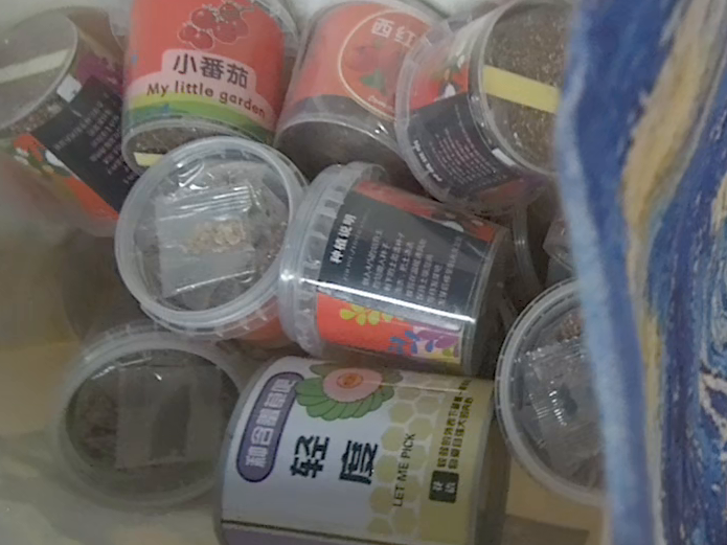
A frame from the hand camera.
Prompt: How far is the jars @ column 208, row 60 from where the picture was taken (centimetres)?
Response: about 28.8 centimetres

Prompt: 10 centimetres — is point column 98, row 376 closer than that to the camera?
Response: no

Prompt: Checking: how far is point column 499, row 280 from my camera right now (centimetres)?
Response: about 26.0 centimetres

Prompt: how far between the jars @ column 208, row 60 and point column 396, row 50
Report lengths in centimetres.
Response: about 6.8 centimetres

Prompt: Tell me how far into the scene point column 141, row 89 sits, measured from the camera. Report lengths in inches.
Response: about 11.5 inches

